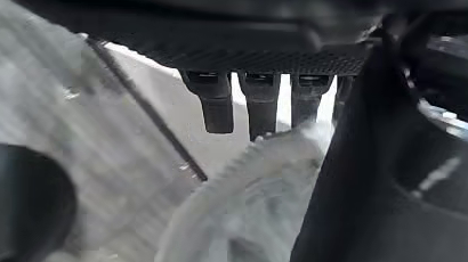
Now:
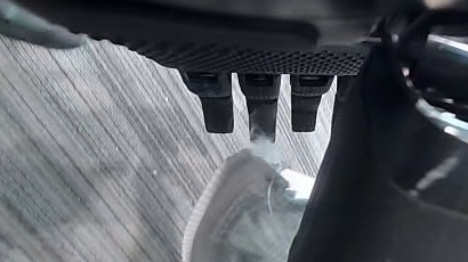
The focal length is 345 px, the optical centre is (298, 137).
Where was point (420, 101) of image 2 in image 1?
on the gripper
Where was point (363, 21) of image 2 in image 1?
on the gripper
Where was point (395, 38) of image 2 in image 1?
on the gripper
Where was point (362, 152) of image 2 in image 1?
on the gripper
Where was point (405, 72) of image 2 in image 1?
on the gripper
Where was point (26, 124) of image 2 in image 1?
out of view
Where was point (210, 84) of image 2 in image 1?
on the gripper
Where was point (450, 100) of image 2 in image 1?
on the gripper
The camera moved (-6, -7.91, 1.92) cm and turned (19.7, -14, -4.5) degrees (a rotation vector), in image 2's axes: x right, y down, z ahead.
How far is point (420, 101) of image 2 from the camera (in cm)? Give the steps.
Same point in image 1: it moves with the camera, so can't triangulate
Estimated depth ≈ 4.9 cm
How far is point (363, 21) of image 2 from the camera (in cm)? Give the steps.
Same point in image 1: it moves with the camera, so can't triangulate
Estimated depth ≈ 5.3 cm
